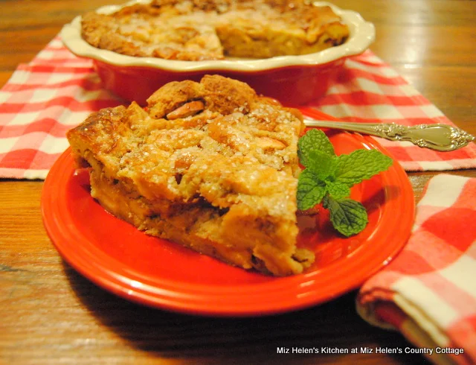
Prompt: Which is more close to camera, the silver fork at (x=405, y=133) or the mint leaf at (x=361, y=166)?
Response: the mint leaf

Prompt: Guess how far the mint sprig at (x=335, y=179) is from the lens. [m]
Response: approx. 0.300 metres

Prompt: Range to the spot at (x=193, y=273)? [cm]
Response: approx. 27.2 centimetres

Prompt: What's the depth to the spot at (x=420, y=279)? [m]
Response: approx. 0.247 metres

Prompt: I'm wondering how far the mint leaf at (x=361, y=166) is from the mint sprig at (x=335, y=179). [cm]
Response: approx. 1.5 centimetres

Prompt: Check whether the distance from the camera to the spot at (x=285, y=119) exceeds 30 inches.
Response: no

